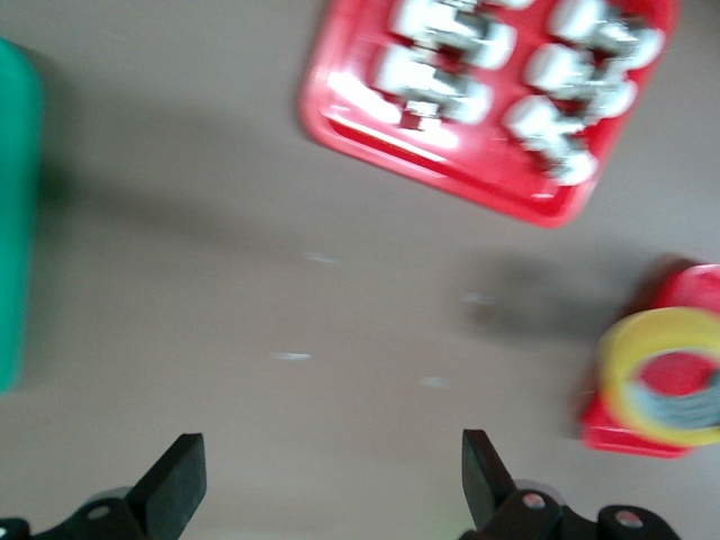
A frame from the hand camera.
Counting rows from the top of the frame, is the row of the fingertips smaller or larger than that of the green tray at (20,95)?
Larger

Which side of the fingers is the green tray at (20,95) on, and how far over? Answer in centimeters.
Left 25.4 cm

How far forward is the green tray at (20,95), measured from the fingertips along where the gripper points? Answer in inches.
Approximately 7.3 in

